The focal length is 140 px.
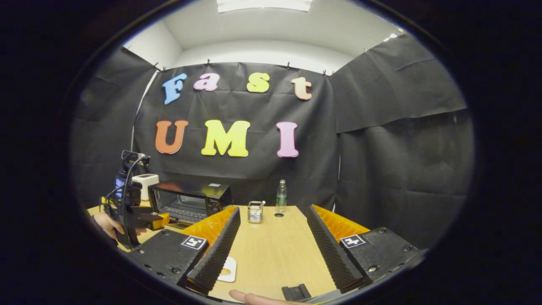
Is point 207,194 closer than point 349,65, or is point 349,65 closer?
point 207,194

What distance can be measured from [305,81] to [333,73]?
42.0 centimetres

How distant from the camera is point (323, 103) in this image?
1.101 m

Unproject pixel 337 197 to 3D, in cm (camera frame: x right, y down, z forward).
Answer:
(52.3, 38.0, 94.4)

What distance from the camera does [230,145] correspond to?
0.969 meters

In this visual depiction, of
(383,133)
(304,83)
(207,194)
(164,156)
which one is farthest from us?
(304,83)

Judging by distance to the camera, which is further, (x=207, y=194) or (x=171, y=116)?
(x=171, y=116)

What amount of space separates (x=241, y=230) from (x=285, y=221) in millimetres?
240

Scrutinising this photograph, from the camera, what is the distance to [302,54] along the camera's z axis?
4.010ft

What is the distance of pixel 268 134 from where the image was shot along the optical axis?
1.018 meters

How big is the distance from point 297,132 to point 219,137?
59.3cm

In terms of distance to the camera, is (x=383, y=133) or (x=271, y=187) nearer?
(x=383, y=133)

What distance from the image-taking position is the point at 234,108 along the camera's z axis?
1.002m

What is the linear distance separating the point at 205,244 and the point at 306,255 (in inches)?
17.84

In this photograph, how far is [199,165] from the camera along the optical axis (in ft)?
2.920

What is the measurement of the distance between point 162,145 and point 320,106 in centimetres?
137.0

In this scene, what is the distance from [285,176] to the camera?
99.4 cm

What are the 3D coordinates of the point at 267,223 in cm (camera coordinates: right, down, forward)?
(-2.0, 38.6, 59.9)

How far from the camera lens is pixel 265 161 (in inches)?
39.07

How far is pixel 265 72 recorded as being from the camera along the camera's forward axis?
42.41 inches

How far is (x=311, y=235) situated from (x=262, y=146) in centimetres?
74.4

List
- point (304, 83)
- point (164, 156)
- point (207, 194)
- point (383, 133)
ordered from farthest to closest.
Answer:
point (304, 83) > point (164, 156) > point (383, 133) > point (207, 194)

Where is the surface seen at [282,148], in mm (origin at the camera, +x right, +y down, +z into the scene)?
(81, -55, 1007)
